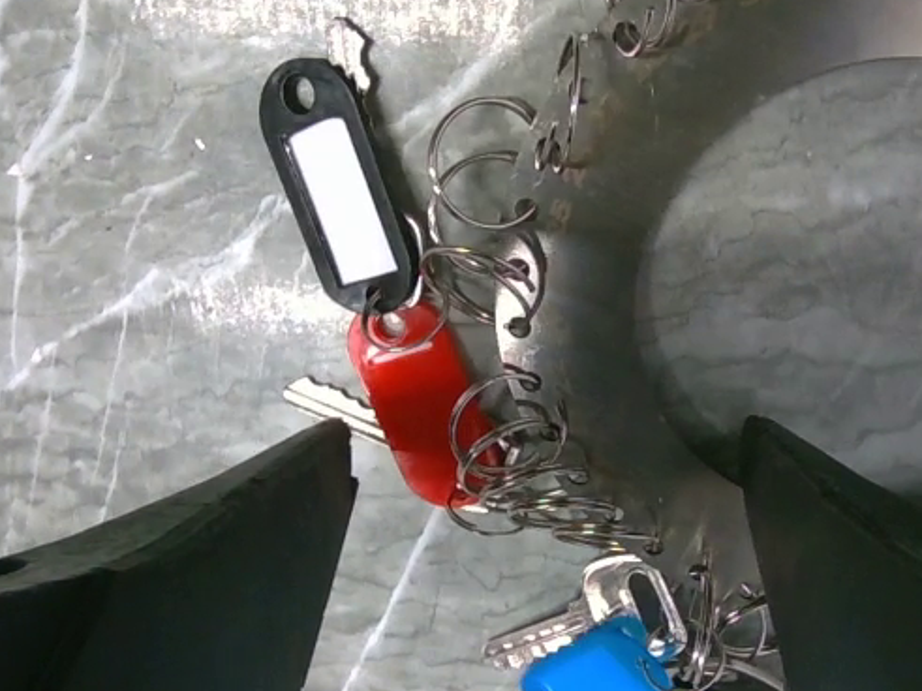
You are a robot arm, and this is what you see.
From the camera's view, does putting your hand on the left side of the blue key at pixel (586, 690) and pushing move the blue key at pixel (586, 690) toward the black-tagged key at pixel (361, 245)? no
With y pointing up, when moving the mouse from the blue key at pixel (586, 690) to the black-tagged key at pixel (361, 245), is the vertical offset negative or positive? positive
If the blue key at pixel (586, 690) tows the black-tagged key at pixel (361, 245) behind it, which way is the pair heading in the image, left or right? right
